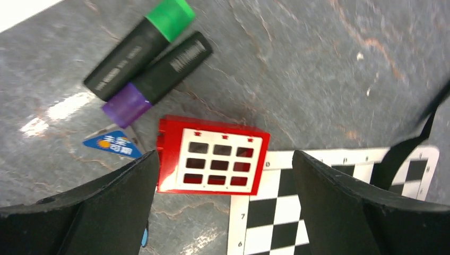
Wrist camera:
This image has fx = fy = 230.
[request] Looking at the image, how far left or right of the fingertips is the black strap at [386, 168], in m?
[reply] Right by 0.220 m.
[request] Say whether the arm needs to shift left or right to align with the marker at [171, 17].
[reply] Left.
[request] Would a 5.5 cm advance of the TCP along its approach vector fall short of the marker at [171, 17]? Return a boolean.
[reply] True
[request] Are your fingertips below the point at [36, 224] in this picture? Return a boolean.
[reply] False.
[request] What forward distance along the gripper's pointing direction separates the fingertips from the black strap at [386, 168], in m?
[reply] 0.074 m.
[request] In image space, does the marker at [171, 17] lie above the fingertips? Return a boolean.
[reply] True.
